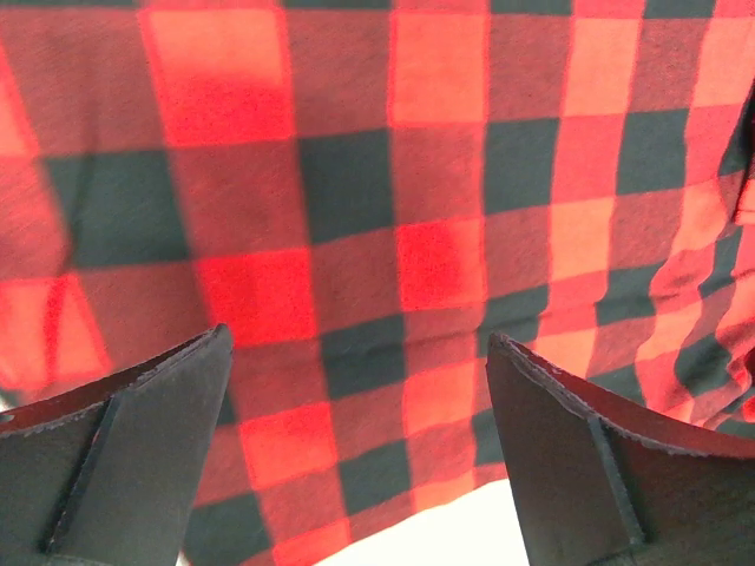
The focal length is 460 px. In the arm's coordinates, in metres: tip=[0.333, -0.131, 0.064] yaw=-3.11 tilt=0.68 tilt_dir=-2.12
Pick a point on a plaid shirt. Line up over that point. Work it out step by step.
Plaid shirt: pixel (368, 183)
Spot straight below the gripper: (316, 295)
Offset right in the picture ≈ 0.021 m
Offset up in the picture ≈ 0.044 m
Picture right, in the arm's axes = (cos(yaw), sin(yaw)) = (cos(-3.11), sin(-3.11)) = (-1.000, -0.032)
Picture up, in the arm's axes = (-sin(yaw), cos(yaw)) = (0.032, -1.000)
Move = offset right × picture right + offset up × picture up = 0.021 × (-1.000, -0.032) + 0.044 × (0.032, -1.000) = (-0.020, -0.045) m
Target = tip + move = (0.333, -0.131) + (-0.020, -0.045) = (0.313, -0.176) m
Distance to move = √((-0.020)² + (-0.045)²) = 0.049 m
Lined up before the move (within 0.02 m)? 0.049 ≥ 0.02, so no
